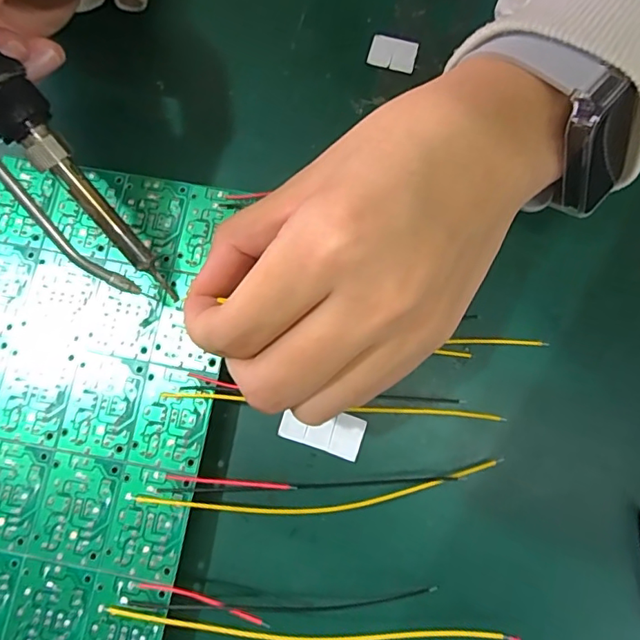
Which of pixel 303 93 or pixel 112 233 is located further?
pixel 303 93

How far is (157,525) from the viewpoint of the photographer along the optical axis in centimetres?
17.8

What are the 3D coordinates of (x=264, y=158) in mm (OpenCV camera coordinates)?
(-23, -68, 214)

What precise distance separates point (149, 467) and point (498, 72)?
0.567 feet

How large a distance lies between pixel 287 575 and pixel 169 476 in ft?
0.181

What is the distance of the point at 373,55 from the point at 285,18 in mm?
44

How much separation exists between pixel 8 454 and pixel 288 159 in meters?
0.152

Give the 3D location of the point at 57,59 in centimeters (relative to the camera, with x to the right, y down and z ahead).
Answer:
(-9.2, -9.1, 17.6)

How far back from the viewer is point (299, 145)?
0.704 feet

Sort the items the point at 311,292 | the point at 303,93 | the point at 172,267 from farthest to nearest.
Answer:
the point at 303,93, the point at 172,267, the point at 311,292

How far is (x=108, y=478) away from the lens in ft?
0.596

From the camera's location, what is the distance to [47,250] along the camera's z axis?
19.6 centimetres

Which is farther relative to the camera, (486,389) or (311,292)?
(486,389)

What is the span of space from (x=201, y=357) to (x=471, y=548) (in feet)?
0.386

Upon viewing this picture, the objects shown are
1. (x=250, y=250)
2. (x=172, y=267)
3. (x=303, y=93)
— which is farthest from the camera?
(x=303, y=93)

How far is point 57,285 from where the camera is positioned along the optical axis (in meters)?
0.193

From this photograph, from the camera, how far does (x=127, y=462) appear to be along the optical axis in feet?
0.599

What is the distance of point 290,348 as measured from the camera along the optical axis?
142mm

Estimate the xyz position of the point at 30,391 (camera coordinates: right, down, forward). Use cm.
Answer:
(-10.4, 2.5, 18.7)

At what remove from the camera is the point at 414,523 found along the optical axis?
0.187 meters

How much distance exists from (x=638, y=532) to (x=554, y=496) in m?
0.031

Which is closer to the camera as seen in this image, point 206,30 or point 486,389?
point 486,389

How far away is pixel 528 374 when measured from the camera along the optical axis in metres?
0.197
